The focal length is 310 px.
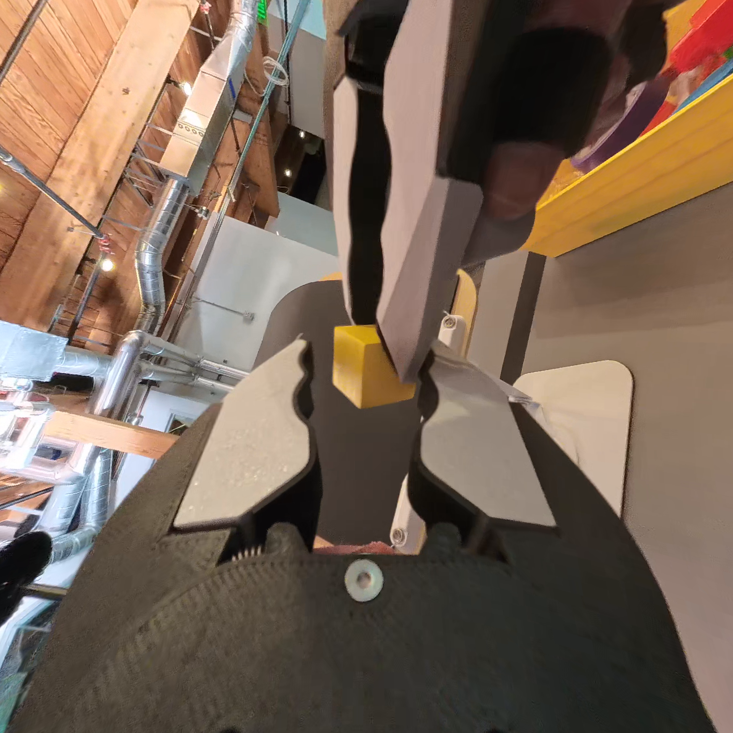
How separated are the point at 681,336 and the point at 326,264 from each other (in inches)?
194.95

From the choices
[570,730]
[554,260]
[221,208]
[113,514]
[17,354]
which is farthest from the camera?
[221,208]

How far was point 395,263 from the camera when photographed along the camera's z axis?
90 mm

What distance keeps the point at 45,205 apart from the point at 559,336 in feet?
12.10

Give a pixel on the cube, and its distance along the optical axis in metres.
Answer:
(368, 368), 0.108 metres

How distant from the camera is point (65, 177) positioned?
2.51 metres

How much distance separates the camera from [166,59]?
2.79m

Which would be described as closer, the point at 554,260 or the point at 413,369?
the point at 413,369

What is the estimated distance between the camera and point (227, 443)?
0.254ft

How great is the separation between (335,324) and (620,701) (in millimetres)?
365

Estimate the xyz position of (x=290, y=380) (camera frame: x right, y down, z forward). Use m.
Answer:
(-0.025, 0.005, 0.100)

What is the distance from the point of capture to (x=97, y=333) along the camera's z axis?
3.27 meters

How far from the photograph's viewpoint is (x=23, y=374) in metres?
1.86

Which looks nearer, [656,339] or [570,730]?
[570,730]

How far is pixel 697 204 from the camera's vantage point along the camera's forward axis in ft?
0.91

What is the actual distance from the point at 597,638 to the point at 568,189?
1.210 ft

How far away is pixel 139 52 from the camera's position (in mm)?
2730

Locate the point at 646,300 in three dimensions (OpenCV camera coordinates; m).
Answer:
(0.270, -0.063, 0.296)
